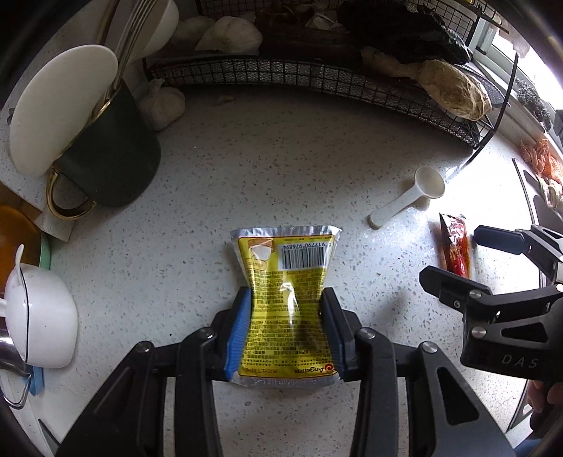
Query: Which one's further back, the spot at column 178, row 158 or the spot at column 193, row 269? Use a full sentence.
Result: Looking at the spot at column 178, row 158 and the spot at column 193, row 269, the one further back is the spot at column 178, row 158.
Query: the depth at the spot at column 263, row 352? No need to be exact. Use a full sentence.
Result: The spot at column 263, row 352 sits 9 cm from the camera.
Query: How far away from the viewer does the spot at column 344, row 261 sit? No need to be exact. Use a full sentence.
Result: The distance between the camera and the spot at column 344, row 261 comes out to 14 cm.
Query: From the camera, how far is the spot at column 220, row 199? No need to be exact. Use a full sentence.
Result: The photo places the spot at column 220, row 199 at a depth of 15 cm.
